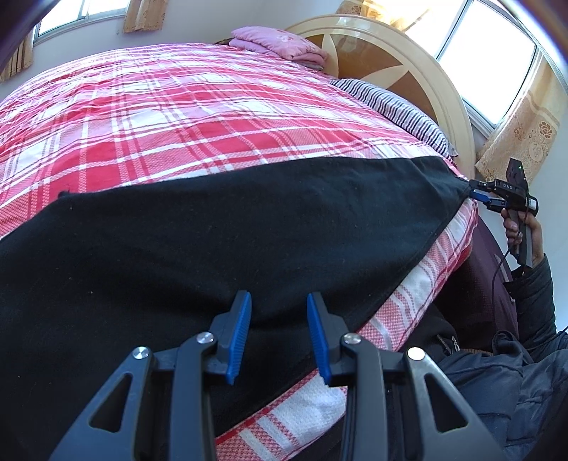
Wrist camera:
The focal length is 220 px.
nearer the camera? pixel x=170, y=178 or pixel x=418, y=86
Tell me briefly.

pixel x=170, y=178

Distance, pixel x=120, y=280 to pixel x=301, y=202? Tell me briefly.

Straight line: 14.0 cm.

Compared with pixel x=120, y=280, is pixel x=201, y=369 farther from the camera?

no

How much further from the camera does pixel x=301, y=202 appear to be than pixel x=300, y=417? Tell me briefly.

I'd say 7.4 cm.

i need the depth for pixel x=256, y=80
Tell me briefly.

Roughly 41.0 cm.

